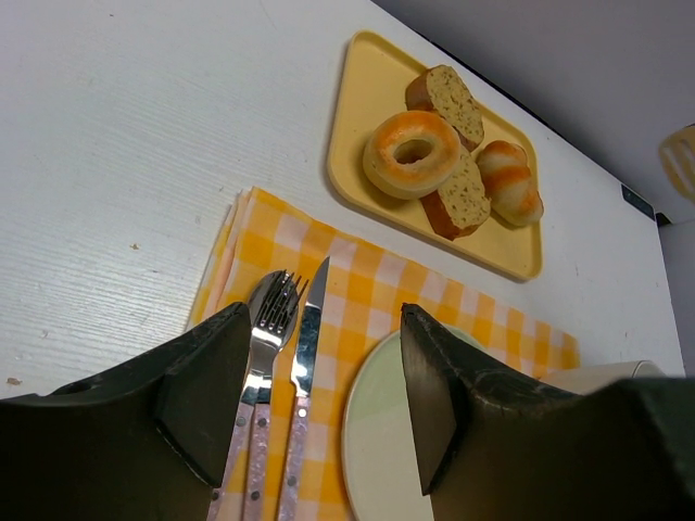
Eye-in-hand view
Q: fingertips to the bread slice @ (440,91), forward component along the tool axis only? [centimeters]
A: In the pointing direction, the distance still to close between the jaws and the bread slice @ (440,91) is 37.8 centimeters.
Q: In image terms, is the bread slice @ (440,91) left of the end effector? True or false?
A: False
